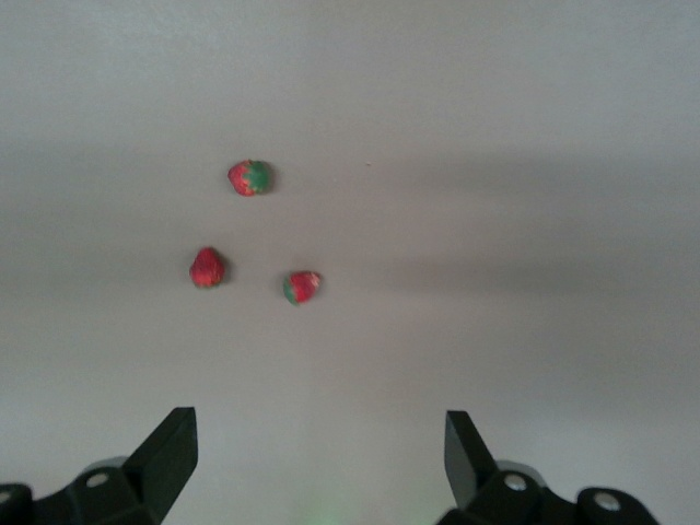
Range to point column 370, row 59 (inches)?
It's about 13.6 in away.
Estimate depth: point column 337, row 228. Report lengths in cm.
Roughly 40.5 cm from the viewpoint.
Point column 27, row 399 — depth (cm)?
Roughly 49.8 cm from the viewpoint.
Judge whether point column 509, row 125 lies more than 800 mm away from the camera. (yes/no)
no
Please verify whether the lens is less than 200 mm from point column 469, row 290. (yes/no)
no
